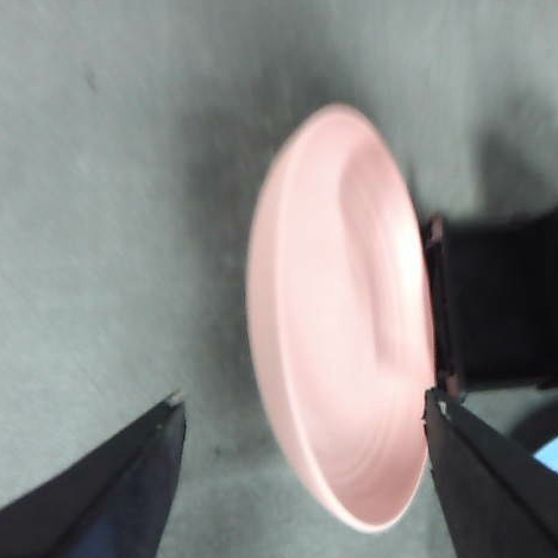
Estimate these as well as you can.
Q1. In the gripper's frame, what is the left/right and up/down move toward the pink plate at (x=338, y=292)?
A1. right by 1.7 centimetres; down by 4.4 centimetres

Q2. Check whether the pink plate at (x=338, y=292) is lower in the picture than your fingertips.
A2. no

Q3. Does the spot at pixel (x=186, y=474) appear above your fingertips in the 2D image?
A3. no

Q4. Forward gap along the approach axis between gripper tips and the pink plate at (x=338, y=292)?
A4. 17.9 centimetres

